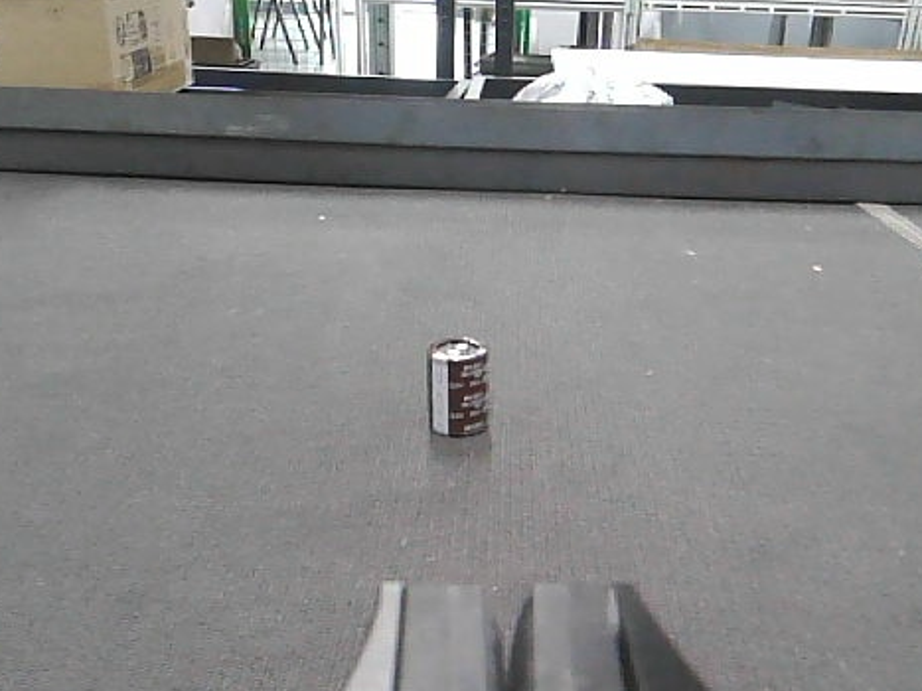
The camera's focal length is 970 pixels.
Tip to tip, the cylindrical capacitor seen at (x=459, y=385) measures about 0.048 m.
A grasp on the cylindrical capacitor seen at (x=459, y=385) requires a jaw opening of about 0.029 m.
